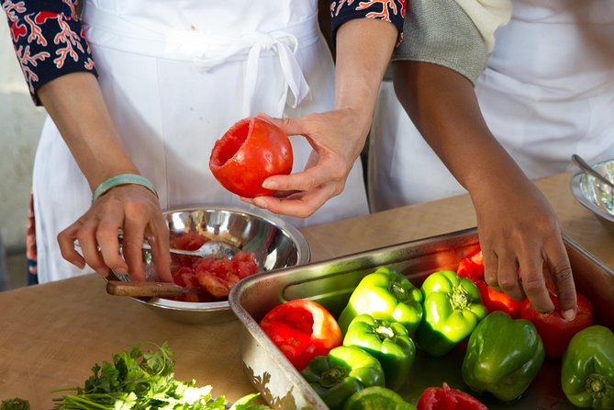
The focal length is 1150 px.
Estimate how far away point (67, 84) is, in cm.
131.0
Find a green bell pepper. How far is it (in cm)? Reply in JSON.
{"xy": [502, 356], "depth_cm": 108.9}
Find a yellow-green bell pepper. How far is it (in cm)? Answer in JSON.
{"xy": [385, 300], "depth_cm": 112.6}
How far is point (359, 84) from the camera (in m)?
1.293
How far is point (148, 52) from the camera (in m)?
1.396
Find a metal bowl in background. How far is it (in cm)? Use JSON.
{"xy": [236, 233], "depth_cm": 137.5}
